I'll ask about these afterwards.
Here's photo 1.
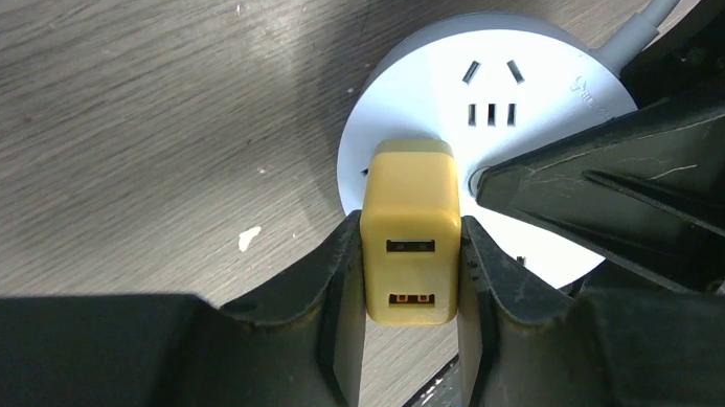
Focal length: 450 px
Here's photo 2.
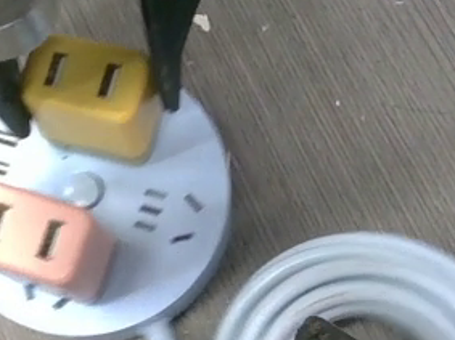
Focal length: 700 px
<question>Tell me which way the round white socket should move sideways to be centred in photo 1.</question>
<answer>Left.</answer>
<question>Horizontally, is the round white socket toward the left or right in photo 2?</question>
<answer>Left.</answer>
